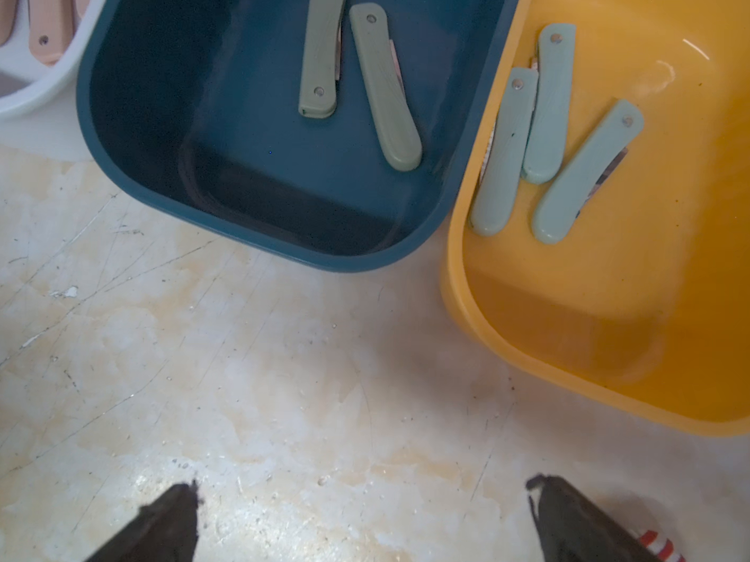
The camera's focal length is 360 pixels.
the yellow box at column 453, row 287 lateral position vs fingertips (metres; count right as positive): 0.037
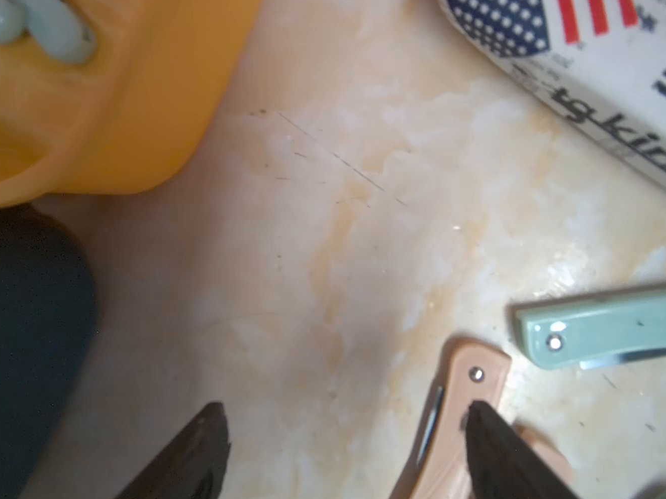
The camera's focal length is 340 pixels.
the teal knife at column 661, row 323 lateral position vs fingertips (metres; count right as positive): 0.118
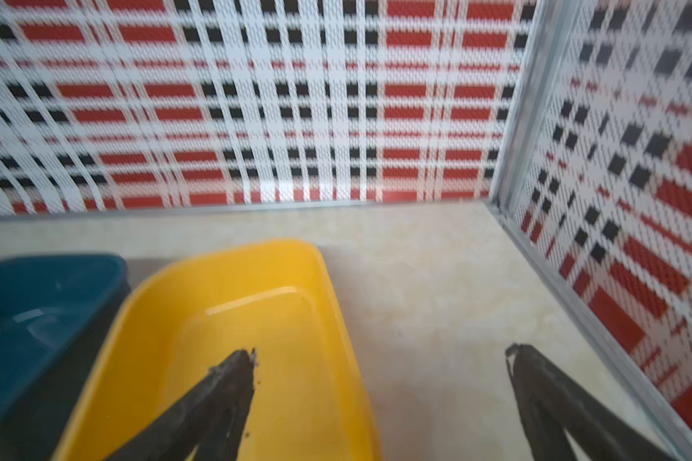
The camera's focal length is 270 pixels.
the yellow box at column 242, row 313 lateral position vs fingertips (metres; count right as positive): -0.152
